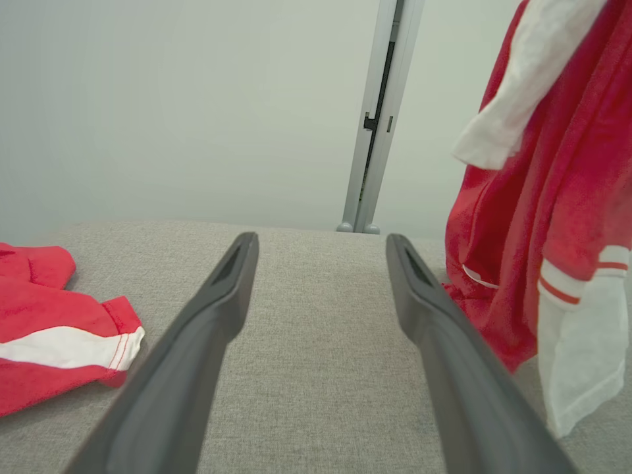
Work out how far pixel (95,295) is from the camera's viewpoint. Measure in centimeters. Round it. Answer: 29 cm
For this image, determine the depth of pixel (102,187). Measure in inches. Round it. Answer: 28 in
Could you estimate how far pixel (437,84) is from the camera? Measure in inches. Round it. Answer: 26 in
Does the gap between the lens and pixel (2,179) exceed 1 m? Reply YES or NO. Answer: NO
